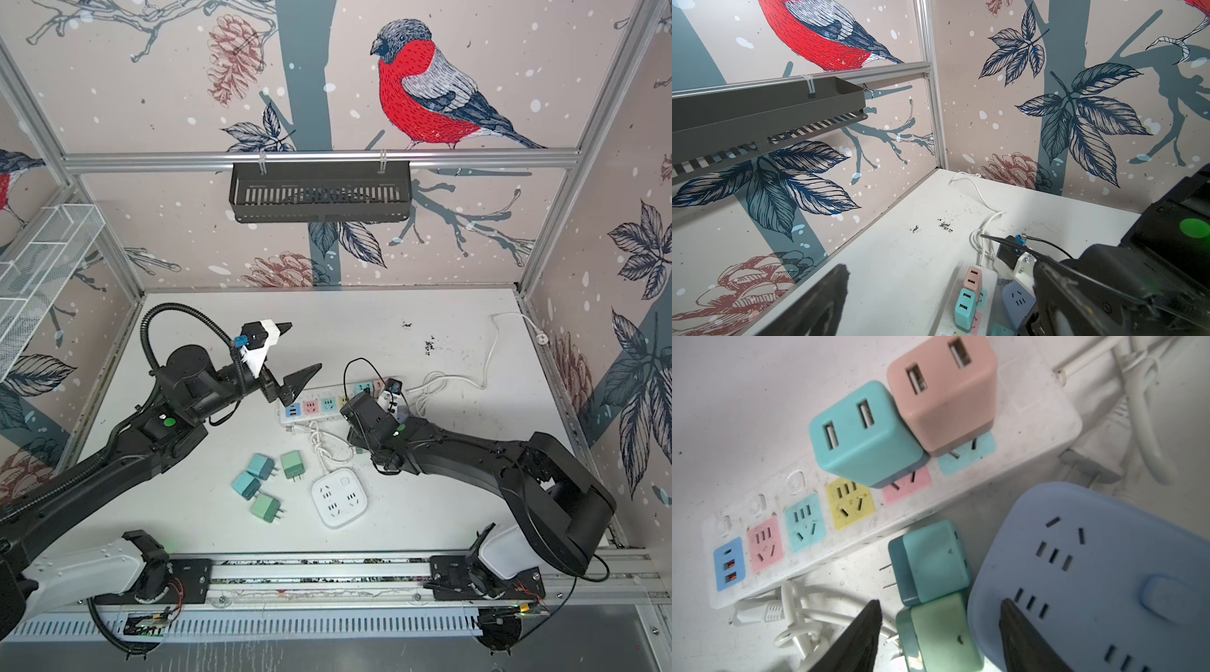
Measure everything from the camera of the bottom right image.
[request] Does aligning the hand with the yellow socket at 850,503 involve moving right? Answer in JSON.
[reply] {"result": false}
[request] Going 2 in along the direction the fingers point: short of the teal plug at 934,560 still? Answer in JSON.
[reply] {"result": false}
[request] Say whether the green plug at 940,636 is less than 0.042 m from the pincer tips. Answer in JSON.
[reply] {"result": true}
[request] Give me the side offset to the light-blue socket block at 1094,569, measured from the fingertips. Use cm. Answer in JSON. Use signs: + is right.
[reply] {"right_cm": 7.4}
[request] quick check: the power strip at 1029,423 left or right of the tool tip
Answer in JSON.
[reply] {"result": "right"}
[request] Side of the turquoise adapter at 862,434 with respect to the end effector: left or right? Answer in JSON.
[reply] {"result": "left"}
